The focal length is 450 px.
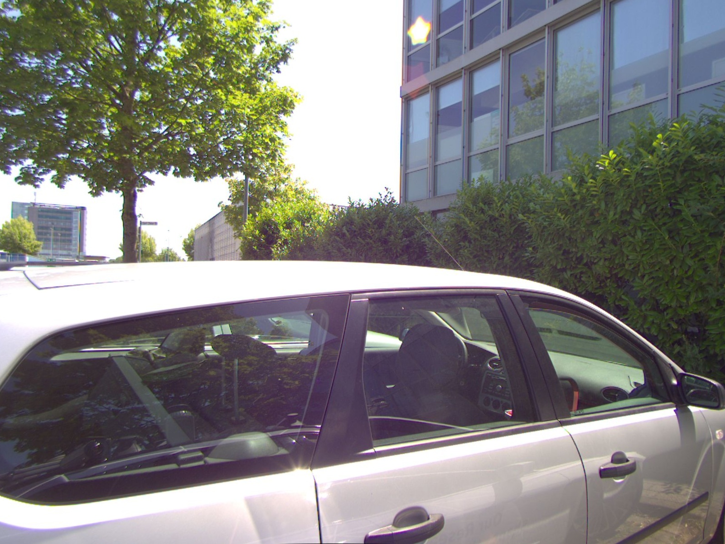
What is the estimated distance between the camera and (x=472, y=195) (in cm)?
811

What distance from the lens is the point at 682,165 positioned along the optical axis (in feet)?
15.8

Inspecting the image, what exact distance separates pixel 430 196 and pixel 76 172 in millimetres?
8945

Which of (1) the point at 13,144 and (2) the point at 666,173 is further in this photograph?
(1) the point at 13,144

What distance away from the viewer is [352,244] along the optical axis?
29.8 ft

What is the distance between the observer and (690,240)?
4.57m

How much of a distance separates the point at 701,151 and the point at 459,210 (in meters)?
3.68

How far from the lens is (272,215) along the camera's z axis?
12.9 metres

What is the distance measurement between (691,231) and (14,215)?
9063 centimetres

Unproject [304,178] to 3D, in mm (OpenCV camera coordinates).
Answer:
(-2641, -4057, 20184)

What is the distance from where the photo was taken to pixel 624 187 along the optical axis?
4982 mm

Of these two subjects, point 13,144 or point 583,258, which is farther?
point 13,144

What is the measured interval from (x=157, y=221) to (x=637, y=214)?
16584mm

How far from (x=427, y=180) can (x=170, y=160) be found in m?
7.41

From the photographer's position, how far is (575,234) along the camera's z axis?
542 cm

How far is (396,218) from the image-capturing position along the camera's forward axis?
919 centimetres

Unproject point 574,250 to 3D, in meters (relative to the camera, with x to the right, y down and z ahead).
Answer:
(2.54, -0.25, 5.52)

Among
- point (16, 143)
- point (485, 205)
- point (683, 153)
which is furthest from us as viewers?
point (16, 143)

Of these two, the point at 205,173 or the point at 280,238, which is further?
the point at 280,238

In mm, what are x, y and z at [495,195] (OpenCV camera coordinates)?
(2165, -1207, 7439)

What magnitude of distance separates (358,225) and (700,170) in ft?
18.5

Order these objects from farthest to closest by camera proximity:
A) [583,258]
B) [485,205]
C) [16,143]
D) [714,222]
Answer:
[16,143]
[485,205]
[583,258]
[714,222]

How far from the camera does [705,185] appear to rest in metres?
4.52
